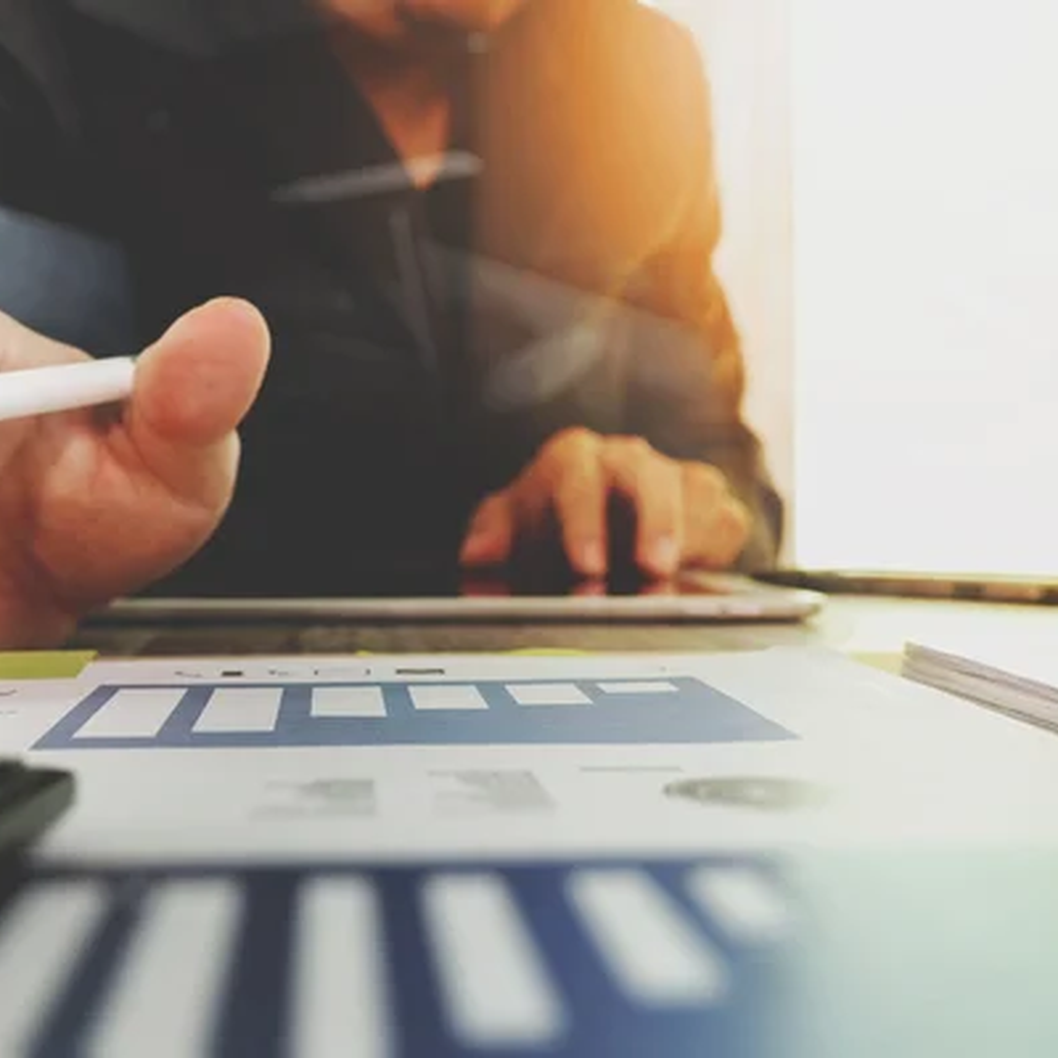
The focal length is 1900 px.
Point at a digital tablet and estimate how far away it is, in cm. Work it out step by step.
Position in the image: (495, 601)
Edges: (93, 617), (818, 596)
Size in the image = sqrt((818 - 93)**2 + (617 - 596)**2) = 725 px
Actual size ~ 22.8 cm
Depth = focal length * actual size / size in the image = 1900 * 22.8 / 725 = 59.8 cm
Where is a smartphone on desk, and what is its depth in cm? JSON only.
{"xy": [961, 585], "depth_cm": 66.6}
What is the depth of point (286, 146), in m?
0.904
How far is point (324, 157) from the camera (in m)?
0.908
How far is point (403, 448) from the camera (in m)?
0.919
